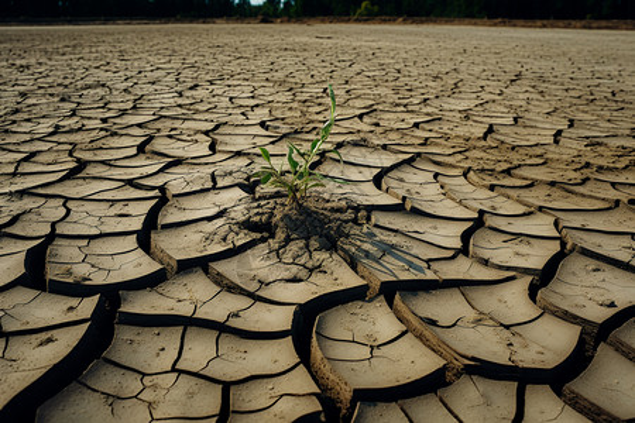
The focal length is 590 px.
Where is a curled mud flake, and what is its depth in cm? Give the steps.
Location: (501, 337)
Edge pixels: (394, 308), (573, 358)
Span in the image = √((573 - 394)² + (358 - 308)²) = 186 px
Actual span ≈ 22.1 cm
Depth = focal length × actual span / span in the image = 590 × 22.1 / 186 = 70.1 cm
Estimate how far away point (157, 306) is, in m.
0.740
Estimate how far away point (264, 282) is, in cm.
78.4
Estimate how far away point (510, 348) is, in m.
0.683
